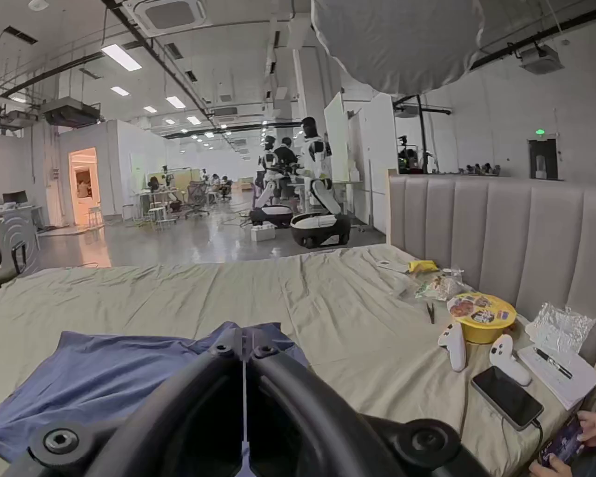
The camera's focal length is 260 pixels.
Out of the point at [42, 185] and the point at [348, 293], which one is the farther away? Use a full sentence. Between the point at [348, 293] and the point at [42, 185], the one that lies farther from the camera is the point at [42, 185].
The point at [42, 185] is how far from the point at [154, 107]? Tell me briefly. Straight-line distance, the point at [154, 107] to the point at [42, 185]: 4.15m.
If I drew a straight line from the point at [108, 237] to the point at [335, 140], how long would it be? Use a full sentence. distance from the point at [108, 237] to the point at [335, 140] is roughly 4.78m
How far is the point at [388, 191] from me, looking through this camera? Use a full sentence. From where the picture was taken, the point at [388, 191] is about 1.29m away.
